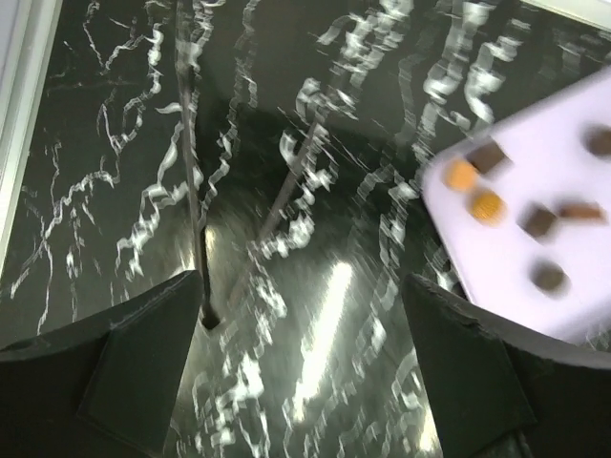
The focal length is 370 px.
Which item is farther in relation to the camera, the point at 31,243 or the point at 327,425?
the point at 327,425

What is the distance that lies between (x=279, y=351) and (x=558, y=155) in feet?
1.08

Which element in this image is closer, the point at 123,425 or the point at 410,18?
the point at 123,425

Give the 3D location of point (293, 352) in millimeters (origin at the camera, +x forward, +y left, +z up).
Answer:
(355, 13, -115)

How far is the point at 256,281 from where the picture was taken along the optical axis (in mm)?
346

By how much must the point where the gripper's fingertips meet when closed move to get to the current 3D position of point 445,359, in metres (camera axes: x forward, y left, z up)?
(-0.043, -0.042, -0.017)

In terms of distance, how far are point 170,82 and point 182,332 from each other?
269mm

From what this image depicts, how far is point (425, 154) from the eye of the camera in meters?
0.35

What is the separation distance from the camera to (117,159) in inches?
12.84

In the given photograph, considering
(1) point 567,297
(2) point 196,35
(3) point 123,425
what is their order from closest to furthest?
(3) point 123,425, (2) point 196,35, (1) point 567,297

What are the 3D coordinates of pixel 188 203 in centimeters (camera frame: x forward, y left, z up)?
(33.5, 10.6, 2.6)

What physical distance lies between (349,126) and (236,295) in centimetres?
18.8

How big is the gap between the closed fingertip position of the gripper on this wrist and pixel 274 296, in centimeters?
20.5

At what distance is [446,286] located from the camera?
36.2cm

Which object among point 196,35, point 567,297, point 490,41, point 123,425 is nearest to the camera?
point 123,425

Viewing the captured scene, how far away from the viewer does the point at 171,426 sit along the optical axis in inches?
13.85

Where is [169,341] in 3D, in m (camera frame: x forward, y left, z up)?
(0.115, 0.043, -0.034)

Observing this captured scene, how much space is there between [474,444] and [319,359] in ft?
0.92

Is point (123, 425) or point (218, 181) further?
point (218, 181)

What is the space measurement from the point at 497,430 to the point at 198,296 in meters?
0.11

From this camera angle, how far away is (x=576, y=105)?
353 mm

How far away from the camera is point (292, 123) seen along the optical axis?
33.6 cm

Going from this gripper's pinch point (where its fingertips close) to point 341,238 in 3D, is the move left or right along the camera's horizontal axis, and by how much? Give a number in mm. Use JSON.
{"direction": "right", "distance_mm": 34}

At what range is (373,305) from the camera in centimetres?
35.8

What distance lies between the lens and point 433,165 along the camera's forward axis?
0.35 metres

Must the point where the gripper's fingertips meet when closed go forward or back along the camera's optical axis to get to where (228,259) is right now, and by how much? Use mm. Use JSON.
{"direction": "forward", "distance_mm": 193}
